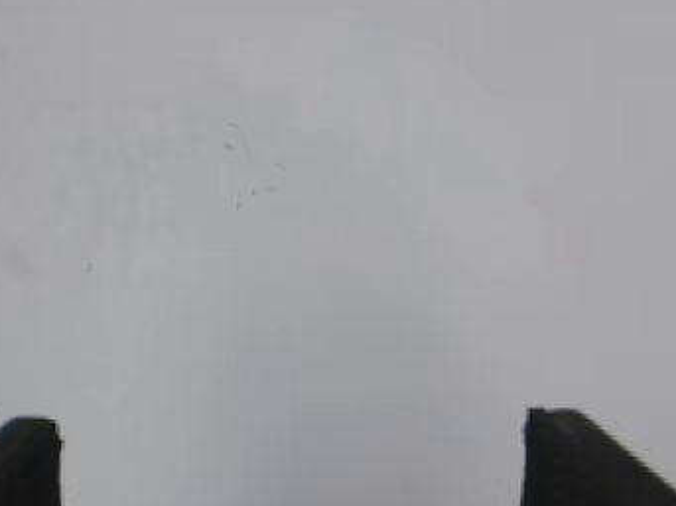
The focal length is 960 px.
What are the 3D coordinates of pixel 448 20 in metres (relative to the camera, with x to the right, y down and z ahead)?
(0.062, -0.130, 0.550)

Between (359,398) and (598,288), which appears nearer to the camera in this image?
(359,398)

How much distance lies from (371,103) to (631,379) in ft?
0.634

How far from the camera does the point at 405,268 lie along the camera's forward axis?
17.35 inches

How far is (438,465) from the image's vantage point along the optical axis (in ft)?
1.252

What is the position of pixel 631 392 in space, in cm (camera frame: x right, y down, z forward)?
(12.3, 5.9, 40.8)

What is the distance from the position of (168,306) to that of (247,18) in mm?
197

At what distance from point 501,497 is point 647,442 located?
0.220 feet

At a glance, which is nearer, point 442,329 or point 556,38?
point 442,329

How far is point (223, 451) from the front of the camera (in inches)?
14.91

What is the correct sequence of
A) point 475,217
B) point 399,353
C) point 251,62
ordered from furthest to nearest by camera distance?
point 251,62 > point 475,217 > point 399,353

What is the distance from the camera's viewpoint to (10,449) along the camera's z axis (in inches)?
4.07

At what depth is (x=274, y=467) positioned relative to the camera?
0.376 meters

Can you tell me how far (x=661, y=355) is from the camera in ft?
1.378

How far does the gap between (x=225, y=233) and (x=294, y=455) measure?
0.385 ft

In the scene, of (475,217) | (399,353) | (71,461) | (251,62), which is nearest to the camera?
(71,461)

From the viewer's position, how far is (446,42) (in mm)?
539

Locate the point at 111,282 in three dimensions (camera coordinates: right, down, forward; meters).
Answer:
(-0.101, 0.013, 0.426)

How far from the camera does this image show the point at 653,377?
1.357 ft

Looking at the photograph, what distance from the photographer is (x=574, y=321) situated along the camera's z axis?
428 mm

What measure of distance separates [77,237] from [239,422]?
12.2 cm

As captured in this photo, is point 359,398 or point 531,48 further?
point 531,48

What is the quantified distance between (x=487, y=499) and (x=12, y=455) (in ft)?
0.974
